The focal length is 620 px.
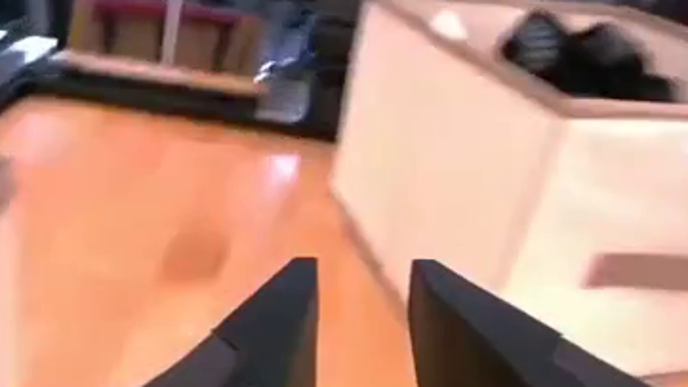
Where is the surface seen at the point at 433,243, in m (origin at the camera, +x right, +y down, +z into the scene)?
(0.061, 0.034, 0.439)

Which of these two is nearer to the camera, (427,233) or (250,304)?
(250,304)

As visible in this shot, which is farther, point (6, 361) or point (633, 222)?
point (633, 222)

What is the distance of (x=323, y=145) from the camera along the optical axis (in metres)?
0.715

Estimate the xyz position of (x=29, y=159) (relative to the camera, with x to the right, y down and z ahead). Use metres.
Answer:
(-0.303, -0.033, 0.567)

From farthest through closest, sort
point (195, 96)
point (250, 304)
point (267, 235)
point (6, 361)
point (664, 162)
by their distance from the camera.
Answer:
point (195, 96) > point (267, 235) > point (664, 162) > point (6, 361) > point (250, 304)

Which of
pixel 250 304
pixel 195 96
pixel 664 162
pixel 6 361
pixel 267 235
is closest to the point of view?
pixel 250 304

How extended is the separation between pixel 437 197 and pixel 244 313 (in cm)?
36.2

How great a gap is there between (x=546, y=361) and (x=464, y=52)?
13.71 inches

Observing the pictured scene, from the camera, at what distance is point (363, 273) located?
0.513 m

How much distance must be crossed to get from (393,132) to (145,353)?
0.251m

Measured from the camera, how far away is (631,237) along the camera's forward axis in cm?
40.0

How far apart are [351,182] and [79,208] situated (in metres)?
0.248

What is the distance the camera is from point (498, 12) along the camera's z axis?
593 mm

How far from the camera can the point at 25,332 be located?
38.4cm

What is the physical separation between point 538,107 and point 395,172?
180 mm

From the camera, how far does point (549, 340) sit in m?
0.075

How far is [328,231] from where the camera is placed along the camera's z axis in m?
0.559

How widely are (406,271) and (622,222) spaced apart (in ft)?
0.513

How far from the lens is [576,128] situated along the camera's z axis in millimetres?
344

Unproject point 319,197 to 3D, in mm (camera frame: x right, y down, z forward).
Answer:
(-26, 3, 609)

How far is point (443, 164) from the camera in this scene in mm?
426

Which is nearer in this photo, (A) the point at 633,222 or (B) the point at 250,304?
(B) the point at 250,304
